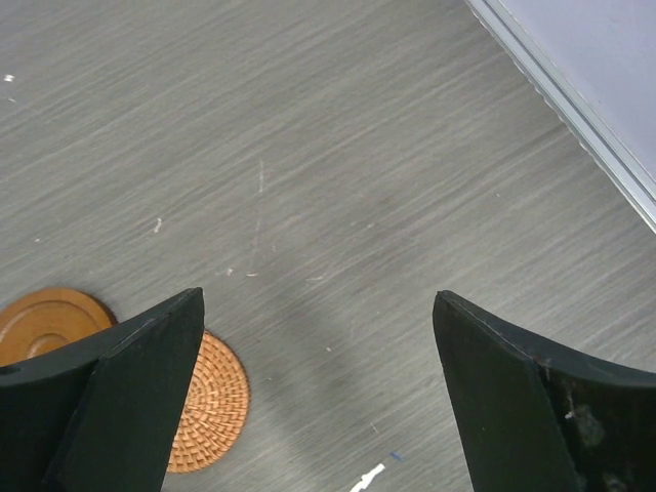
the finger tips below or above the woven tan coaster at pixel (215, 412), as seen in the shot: above
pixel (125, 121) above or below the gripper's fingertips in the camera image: above
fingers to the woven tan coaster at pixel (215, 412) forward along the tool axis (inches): 0.5
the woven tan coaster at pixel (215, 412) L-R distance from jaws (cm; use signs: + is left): 7.3
